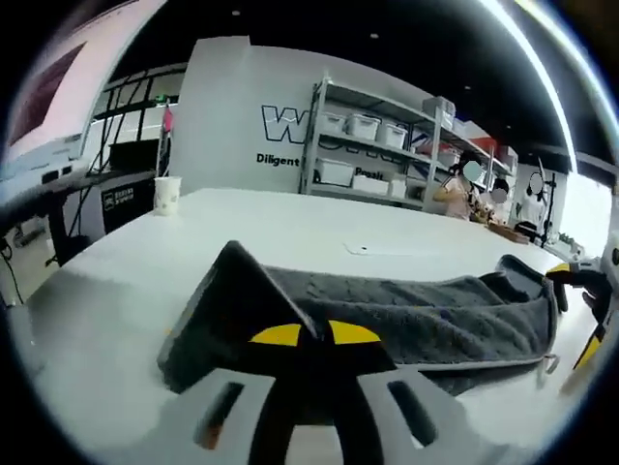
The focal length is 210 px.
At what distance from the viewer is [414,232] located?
55.5cm

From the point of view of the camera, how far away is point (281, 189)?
2.50 metres

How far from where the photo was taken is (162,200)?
36.4 centimetres

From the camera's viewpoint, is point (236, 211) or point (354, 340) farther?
point (236, 211)

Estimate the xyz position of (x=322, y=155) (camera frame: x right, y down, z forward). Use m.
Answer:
(0.116, -0.982, 2.474)

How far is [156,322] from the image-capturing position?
12.3cm

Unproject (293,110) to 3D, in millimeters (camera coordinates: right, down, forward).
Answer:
(-247, -1514, 2219)

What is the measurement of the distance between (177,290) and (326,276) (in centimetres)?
17.3

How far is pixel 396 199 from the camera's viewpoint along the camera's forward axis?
2.30 meters

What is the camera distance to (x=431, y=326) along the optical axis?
15.2 centimetres

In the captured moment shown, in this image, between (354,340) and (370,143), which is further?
(370,143)

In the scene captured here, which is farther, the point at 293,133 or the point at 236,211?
the point at 293,133

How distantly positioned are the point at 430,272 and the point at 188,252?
14.85 inches

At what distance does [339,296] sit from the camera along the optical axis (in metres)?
0.20

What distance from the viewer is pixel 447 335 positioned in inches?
5.61

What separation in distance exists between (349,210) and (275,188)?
6.353 feet

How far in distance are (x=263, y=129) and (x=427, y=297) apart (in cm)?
253.5
